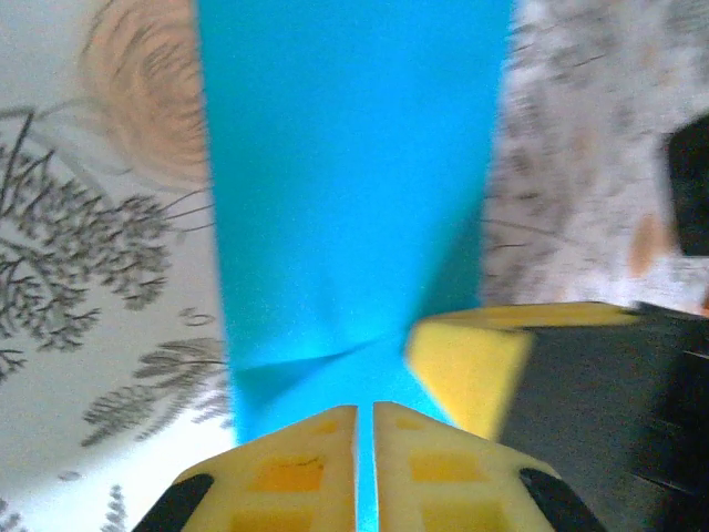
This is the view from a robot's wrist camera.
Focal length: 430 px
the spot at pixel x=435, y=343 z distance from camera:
12.9 cm.
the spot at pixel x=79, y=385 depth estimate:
8.5 cm.
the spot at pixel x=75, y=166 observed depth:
7.7 cm.
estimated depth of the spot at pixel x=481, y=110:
14.0 cm.
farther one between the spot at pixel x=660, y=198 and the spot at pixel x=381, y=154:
The spot at pixel x=660, y=198.
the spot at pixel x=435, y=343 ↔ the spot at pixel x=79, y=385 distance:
9.0 cm.
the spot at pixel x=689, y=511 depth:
10.4 cm.
